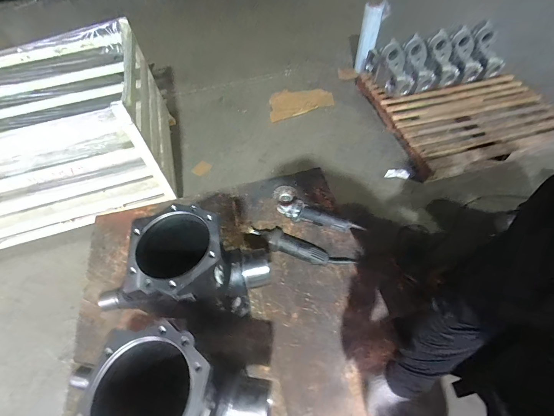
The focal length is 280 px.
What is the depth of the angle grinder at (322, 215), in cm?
99.9
